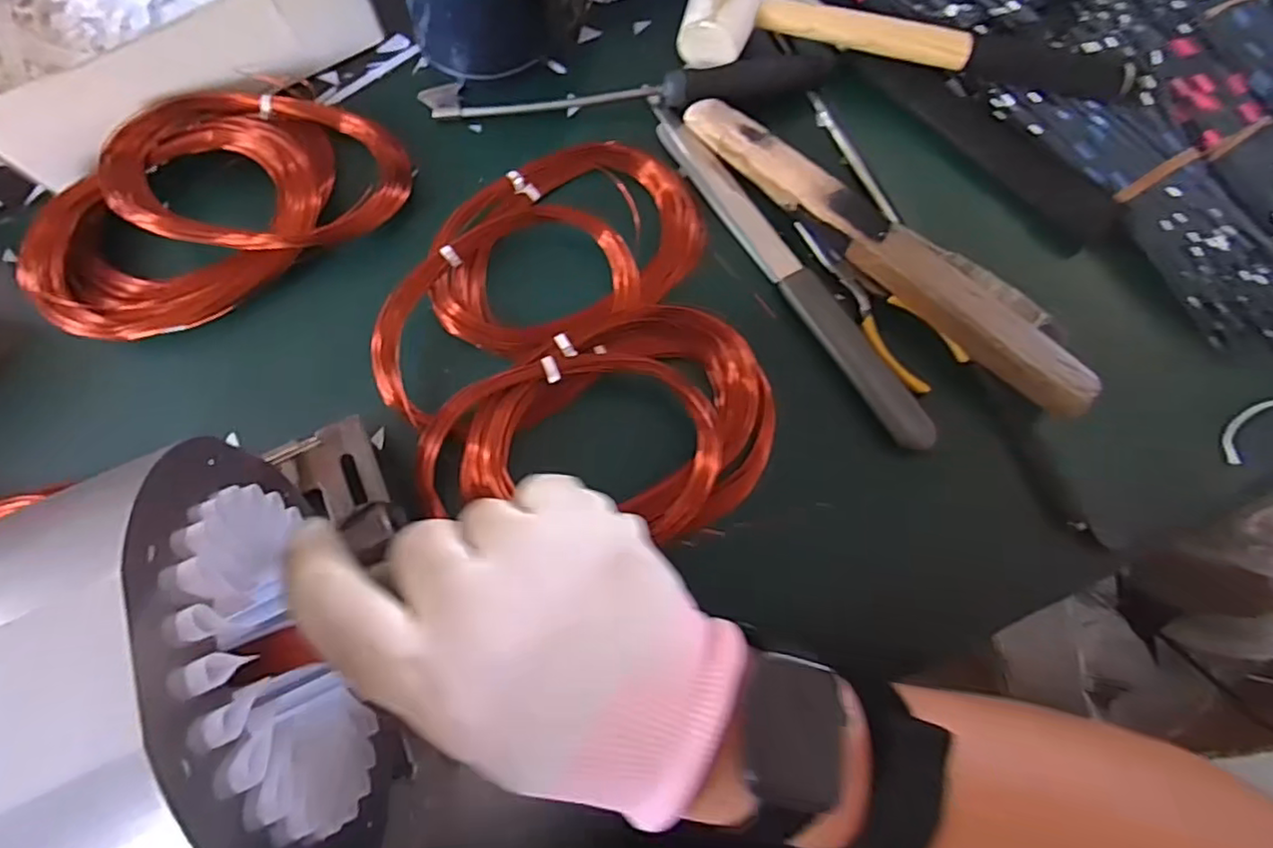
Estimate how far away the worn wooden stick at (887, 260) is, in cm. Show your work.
Edge pixels: (684, 115), (1098, 397)
True size parallel to the image plane ≈ 28.9 cm
Size in pixels = √((1098 − 684)² + (397 − 115)²) = 501 px
Focal length ≈ 620 px
Depth = focal length × true size / size in pixels = 620 × 28.9 / 501 = 35.8 cm
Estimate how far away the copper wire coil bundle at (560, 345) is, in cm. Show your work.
Edge pixels: (373, 379), (768, 379)
True size parallel to the image plane ≈ 22.2 cm
Size in pixels = 768 − 373 = 395 px
Depth = focal length × true size / size in pixels = 620 × 22.2 / 395 = 34.8 cm
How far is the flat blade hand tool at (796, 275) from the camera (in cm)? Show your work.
Edge pixels: (659, 107), (927, 449)
True size parallel to the image plane ≈ 25.9 cm
Size in pixels = √((927 − 659)² + (449 − 107)²) = 434 px
Depth = focal length × true size / size in pixels = 620 × 25.9 / 434 = 37.0 cm
